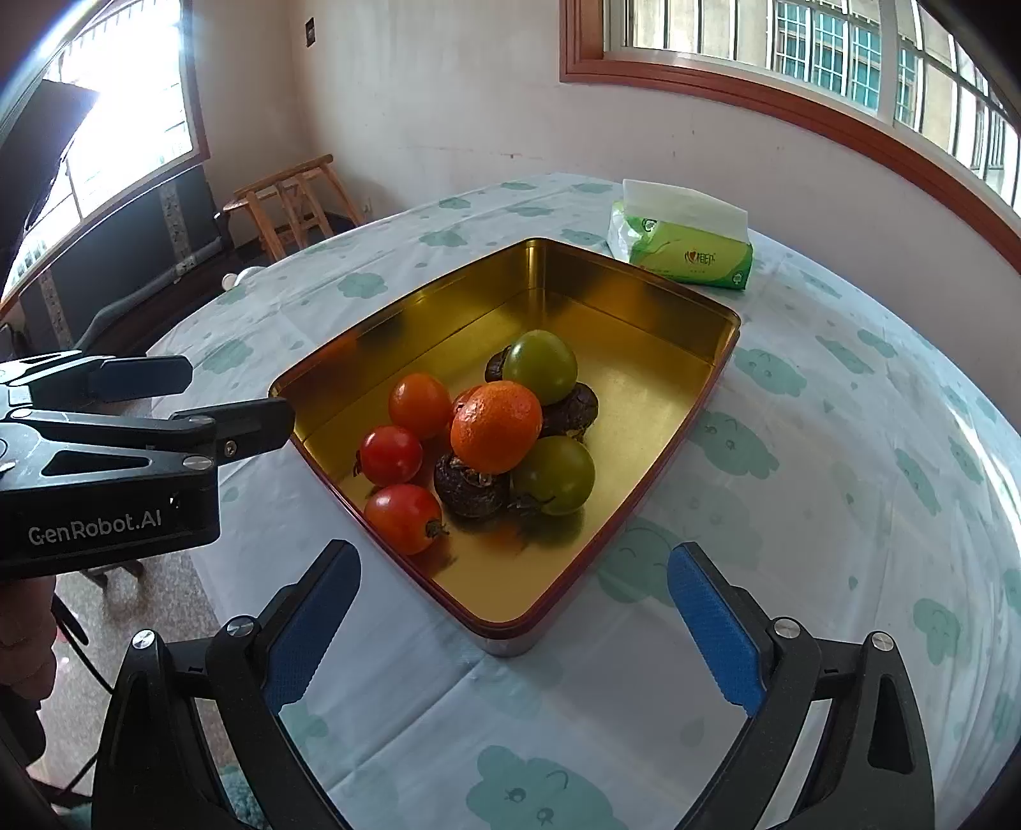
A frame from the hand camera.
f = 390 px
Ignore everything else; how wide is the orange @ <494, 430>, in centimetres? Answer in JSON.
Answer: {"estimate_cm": 3.1}
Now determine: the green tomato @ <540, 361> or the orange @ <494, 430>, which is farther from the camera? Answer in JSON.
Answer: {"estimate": "green tomato"}
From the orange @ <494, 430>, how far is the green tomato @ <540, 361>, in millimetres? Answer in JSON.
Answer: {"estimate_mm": 47}
